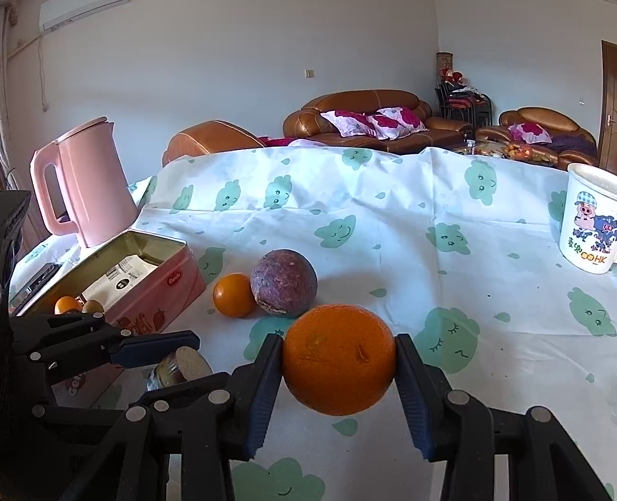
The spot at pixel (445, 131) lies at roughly 110.4 in from the camera.
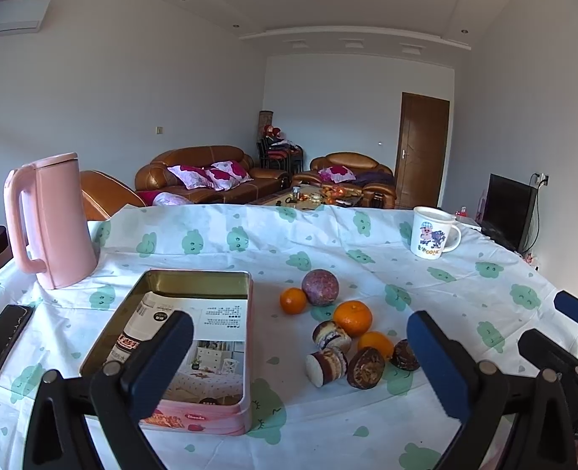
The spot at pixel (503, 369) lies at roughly 7.9 in from the camera.
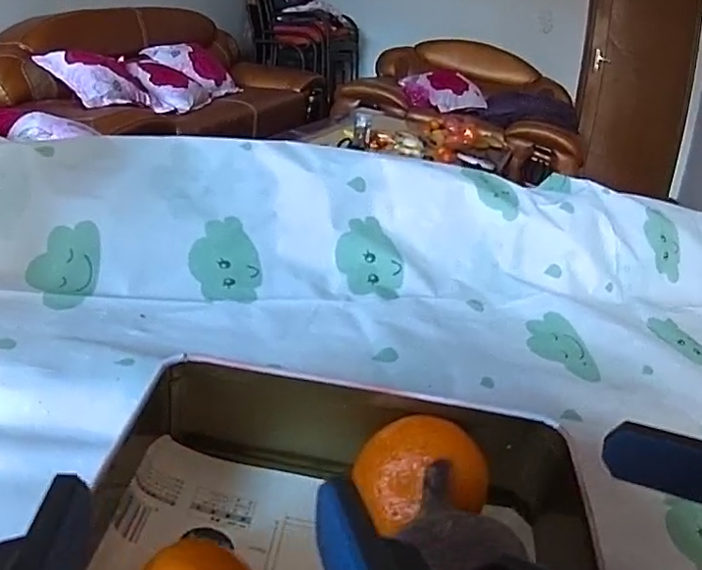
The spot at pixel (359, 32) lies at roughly 170.7 in from the camera.
